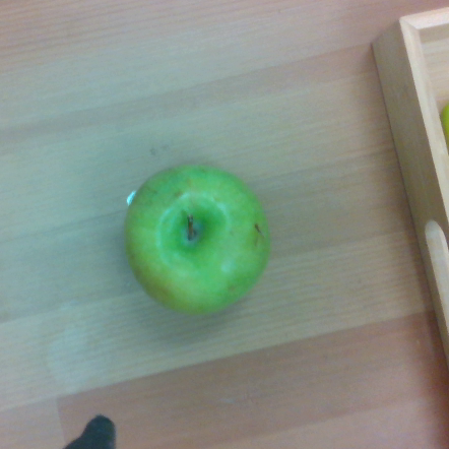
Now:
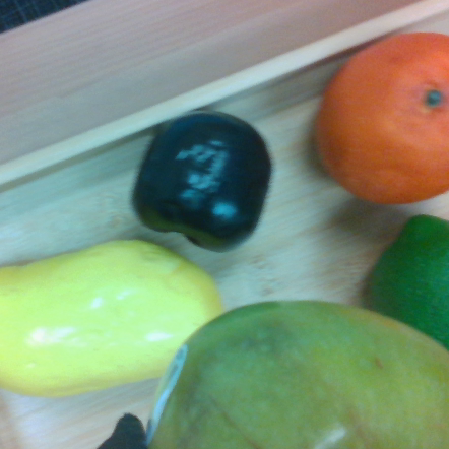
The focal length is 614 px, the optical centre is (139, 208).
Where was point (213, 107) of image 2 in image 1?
out of view
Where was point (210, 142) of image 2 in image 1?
out of view
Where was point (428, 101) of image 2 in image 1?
out of view
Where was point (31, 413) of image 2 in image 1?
out of view
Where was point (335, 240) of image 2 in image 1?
out of view
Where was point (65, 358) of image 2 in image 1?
out of view
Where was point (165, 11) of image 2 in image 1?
out of view
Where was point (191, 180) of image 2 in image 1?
out of view
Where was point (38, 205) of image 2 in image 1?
out of view
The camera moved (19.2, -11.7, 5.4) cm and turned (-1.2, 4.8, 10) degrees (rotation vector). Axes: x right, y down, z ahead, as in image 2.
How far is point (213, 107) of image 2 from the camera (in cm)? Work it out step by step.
In image 1: out of view, so can't triangulate
Estimated depth ≈ 28.4 cm
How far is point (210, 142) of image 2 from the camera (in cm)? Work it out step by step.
In image 1: out of view, so can't triangulate
Estimated depth ≈ 24.0 cm
